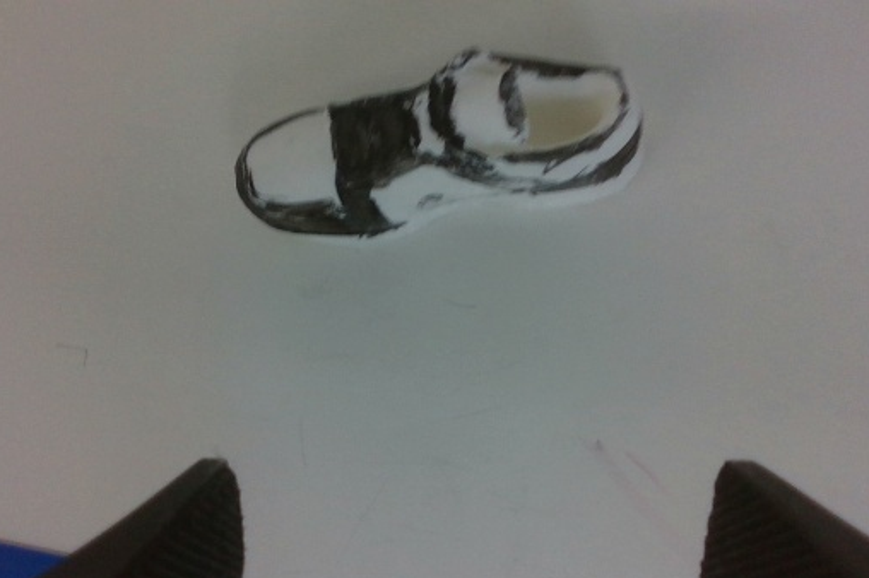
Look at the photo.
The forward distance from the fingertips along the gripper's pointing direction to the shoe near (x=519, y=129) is 17.8 cm.
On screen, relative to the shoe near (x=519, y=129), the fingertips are lower.
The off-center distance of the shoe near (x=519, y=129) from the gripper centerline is 2.4 cm right.
